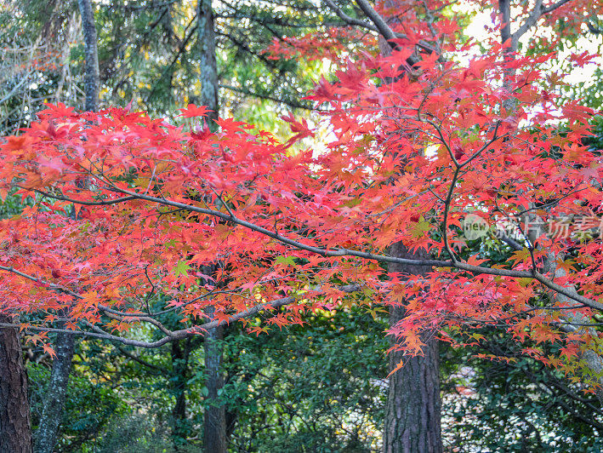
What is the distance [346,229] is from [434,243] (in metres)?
0.89

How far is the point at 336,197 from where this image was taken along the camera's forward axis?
2603mm

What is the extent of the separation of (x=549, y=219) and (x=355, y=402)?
13.2 ft

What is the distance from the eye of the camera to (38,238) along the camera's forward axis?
347 cm

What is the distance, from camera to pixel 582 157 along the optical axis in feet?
7.29

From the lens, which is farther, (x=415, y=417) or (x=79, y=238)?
(x=415, y=417)

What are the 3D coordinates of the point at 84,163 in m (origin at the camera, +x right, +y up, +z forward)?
(-0.81, 0.24, 2.02)

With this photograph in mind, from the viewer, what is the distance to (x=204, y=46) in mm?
7144

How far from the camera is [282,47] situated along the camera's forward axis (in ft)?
24.5

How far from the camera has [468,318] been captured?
3044 millimetres

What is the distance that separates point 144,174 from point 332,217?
87 centimetres

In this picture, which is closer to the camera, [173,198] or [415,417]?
[173,198]

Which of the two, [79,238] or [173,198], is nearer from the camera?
[173,198]

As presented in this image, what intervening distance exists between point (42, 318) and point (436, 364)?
558 centimetres

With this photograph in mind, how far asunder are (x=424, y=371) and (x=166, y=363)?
491 cm

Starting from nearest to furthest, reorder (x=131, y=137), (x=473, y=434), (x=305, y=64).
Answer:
(x=131, y=137) → (x=473, y=434) → (x=305, y=64)

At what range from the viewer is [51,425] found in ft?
18.4

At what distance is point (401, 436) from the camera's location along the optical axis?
14.5 feet

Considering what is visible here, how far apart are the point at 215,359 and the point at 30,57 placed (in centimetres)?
585

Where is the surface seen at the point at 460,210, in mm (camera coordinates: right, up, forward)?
(772, 76, 2600)

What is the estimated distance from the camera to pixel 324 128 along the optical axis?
2291 millimetres

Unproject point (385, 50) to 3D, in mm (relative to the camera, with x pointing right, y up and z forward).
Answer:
(791, 1649, 5044)

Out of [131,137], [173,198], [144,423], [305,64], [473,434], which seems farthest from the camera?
[305,64]
